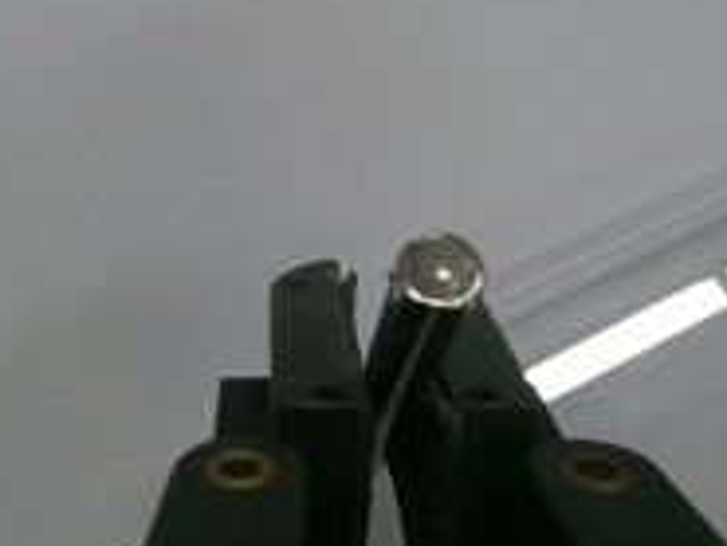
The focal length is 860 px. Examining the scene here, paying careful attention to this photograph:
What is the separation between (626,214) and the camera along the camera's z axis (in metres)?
0.156

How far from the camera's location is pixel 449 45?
17.1 cm

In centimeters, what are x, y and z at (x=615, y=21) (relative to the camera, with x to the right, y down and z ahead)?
(5.0, -5.1, 17.9)

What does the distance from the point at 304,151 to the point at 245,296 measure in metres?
0.031

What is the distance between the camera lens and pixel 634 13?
0.181 metres

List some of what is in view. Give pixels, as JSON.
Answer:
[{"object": "round-headed metal screw", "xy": [442, 273]}]

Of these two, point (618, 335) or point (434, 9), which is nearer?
point (618, 335)

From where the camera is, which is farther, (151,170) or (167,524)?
(151,170)

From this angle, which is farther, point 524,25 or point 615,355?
point 524,25

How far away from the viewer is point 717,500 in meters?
0.113

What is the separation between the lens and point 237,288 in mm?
140

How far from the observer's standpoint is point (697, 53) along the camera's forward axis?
0.580 ft

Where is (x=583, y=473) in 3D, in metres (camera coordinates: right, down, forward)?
(0.018, 0.017, 0.074)

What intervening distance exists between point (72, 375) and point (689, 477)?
0.294 ft

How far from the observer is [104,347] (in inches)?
5.21

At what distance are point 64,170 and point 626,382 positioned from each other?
0.100 metres

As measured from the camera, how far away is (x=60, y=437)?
12.5 centimetres
